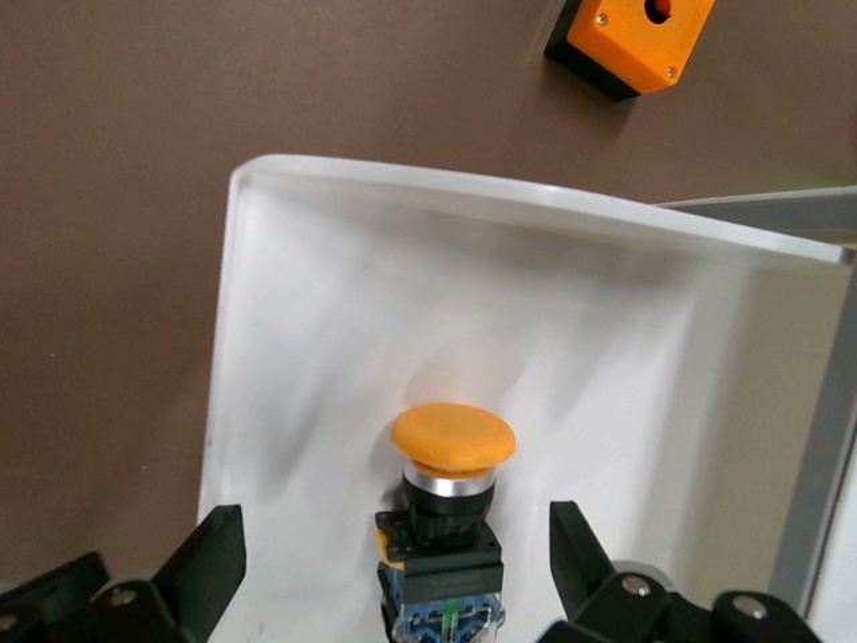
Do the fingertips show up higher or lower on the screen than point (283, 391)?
Lower.

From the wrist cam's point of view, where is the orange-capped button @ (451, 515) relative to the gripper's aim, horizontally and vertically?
Right: 1.8 cm, down: 1.3 cm.

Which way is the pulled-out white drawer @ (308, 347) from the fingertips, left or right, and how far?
Left: 3.0 cm.

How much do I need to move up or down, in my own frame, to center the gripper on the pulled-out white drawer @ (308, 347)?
Up: 5.0 cm.

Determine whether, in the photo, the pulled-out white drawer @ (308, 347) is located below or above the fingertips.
Above.

